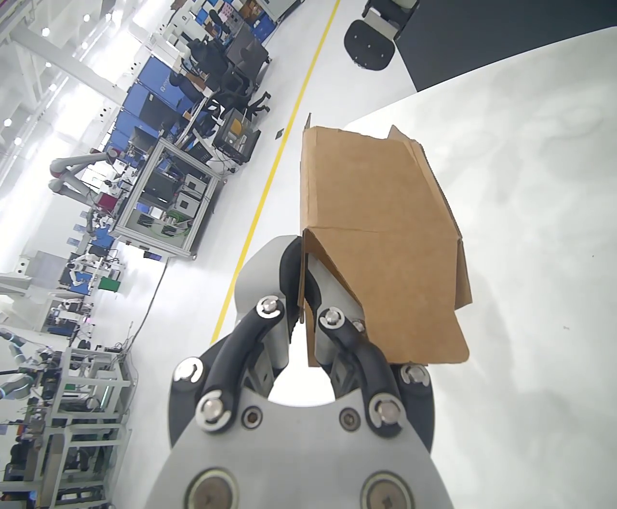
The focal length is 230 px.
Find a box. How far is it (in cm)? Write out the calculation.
Location: (378, 220)
Opposite edges: (303, 248), (459, 231)
Size in the image = √((459 − 303)² + (248 − 231)²) = 157 px
Real size ≈ 8.1 cm
Depth = focal length × real size / size in the image = 230 × 8.1 / 157 = 11.9 cm
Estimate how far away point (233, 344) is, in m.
0.076
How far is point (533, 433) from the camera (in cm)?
23.3
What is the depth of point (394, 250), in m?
0.105
